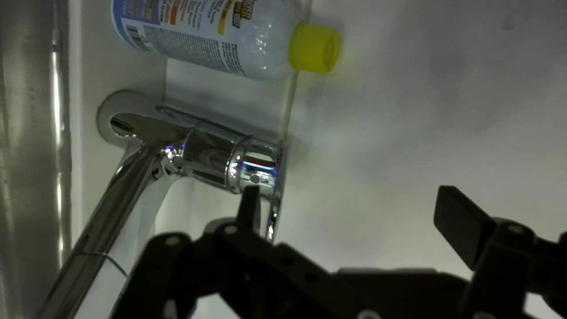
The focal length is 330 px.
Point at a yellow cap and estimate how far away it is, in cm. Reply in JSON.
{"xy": [316, 40], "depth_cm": 23.2}
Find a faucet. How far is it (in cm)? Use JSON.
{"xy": [178, 145], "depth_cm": 27.0}
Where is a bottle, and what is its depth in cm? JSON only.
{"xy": [246, 38], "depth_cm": 23.4}
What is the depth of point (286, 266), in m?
0.089
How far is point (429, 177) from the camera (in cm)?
28.1
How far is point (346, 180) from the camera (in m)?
0.314
